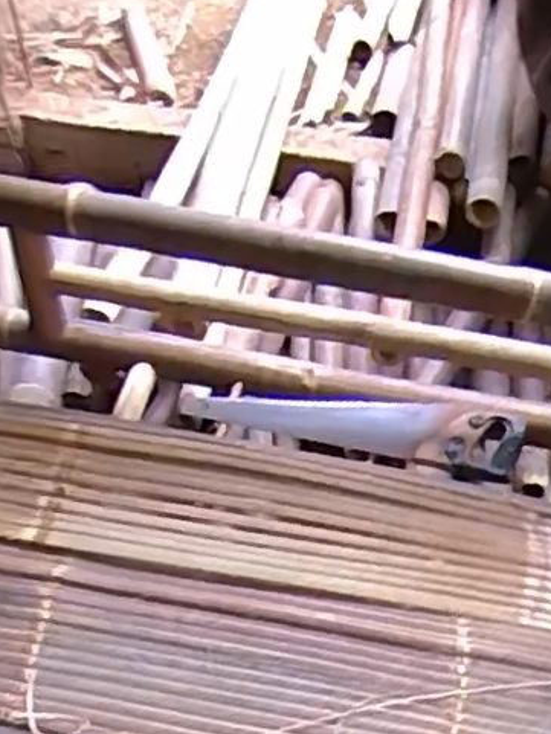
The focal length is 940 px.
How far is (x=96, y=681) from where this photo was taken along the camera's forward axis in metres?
1.121

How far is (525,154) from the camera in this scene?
1.800 metres

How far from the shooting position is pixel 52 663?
44.86 inches

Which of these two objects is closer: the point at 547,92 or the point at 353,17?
the point at 547,92

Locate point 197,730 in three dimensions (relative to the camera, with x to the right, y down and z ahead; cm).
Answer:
(-9.2, 42.8, 109.1)

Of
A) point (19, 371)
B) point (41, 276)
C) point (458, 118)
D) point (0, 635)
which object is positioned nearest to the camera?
point (0, 635)

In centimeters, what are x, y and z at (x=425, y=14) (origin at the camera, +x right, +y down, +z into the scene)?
(34.4, -80.3, 217.4)

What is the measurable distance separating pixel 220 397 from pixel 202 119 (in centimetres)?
79.0

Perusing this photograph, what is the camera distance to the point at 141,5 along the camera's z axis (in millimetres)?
2096

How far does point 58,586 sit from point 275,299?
1.617 ft

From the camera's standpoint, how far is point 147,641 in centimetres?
115.4

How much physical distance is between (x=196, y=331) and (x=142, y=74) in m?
0.803

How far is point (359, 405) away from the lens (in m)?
1.406

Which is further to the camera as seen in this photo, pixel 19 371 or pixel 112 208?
pixel 19 371

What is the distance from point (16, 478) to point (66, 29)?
45.45 inches

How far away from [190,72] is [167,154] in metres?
0.297

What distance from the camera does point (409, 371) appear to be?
1480 mm

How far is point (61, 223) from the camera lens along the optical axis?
126.0 cm

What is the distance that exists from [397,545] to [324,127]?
3.550 feet

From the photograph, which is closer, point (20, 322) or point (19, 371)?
point (20, 322)

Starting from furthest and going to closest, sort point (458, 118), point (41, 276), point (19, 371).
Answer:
1. point (458, 118)
2. point (19, 371)
3. point (41, 276)

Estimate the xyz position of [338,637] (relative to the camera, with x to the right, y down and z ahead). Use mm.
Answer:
(79, 341, 1158)

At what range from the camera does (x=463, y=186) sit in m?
1.763
